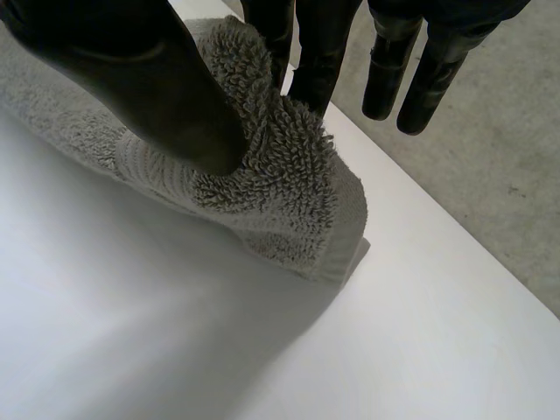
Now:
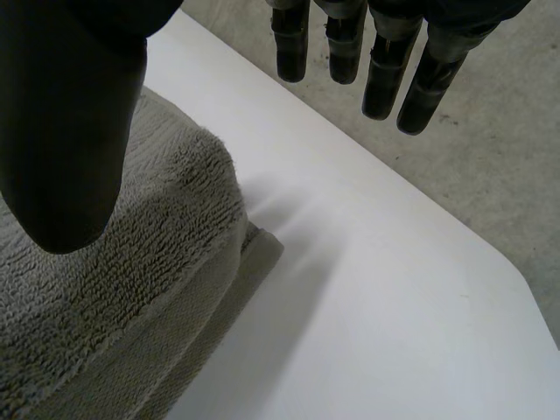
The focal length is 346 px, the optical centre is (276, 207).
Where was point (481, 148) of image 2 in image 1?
[545, 220]
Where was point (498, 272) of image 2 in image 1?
[541, 332]
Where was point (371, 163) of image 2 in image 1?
[441, 218]
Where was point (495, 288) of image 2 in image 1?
[531, 345]
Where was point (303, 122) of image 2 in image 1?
[387, 180]
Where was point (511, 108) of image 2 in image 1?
out of view
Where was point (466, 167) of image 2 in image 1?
[529, 234]
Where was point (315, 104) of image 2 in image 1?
[399, 160]
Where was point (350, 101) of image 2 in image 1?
[429, 162]
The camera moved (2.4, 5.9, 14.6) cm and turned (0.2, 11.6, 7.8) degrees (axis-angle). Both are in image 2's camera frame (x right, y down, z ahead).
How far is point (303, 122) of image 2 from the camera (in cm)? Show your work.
Match in image 1: (387, 180)
Lens distortion: small
Corrected for the turn = (387, 180) rotated by (-0.2, -11.6, -7.8) degrees = (309, 173)
Disparity in y = 173 − 122 = 51 px
Pixels from centre = 173 − 207 = -34 px
Depth = (focal length × move down − pixels from centre × move ahead) / disparity = (346 × 5.9 − (-34) × 14.6) / 51 = (2041.4 − (-496.4)) / 51 = 2537.8 / 51 = 49.8 cm
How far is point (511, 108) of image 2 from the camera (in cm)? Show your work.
Match in image 1: out of view, so can't triangulate
Depth ≈ 47.2 cm
